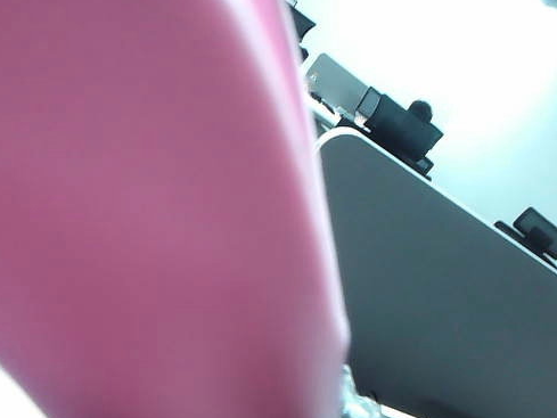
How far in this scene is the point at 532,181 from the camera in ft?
11.878

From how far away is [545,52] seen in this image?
3999 mm

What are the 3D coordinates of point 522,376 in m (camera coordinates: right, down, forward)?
(0.416, 0.286, 0.874)

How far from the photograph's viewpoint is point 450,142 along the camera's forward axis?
441.5cm

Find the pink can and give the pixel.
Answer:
(131,207)

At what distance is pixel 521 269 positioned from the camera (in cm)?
74.6

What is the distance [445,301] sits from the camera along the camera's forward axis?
74.6cm

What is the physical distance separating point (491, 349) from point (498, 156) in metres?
3.472

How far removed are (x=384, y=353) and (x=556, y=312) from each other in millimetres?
292

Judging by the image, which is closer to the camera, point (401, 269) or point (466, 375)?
point (401, 269)

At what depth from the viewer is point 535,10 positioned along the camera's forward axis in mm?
4308

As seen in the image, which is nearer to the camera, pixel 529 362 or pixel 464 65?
pixel 529 362

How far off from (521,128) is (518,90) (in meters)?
0.378

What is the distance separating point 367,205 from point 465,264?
19.3 centimetres

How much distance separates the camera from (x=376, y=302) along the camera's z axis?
718mm

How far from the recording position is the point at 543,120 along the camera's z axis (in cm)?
375.5

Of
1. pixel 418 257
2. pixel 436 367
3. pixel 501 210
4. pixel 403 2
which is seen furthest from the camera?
pixel 403 2

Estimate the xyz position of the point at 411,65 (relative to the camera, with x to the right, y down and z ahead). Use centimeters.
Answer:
(119.8, -129.2, 456.9)
